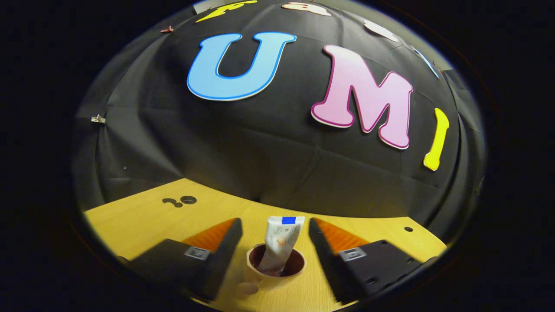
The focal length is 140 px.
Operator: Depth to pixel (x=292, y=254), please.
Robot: Roughly 16.1 cm.
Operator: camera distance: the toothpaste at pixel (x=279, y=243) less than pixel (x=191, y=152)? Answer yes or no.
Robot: Yes.
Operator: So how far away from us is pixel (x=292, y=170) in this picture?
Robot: Roughly 37.5 cm.
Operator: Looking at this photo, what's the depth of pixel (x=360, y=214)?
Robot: Roughly 39.3 cm.
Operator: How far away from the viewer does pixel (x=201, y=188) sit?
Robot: Roughly 44.6 cm.
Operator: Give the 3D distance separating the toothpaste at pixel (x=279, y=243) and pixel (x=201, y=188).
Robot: Roughly 42.3 cm.
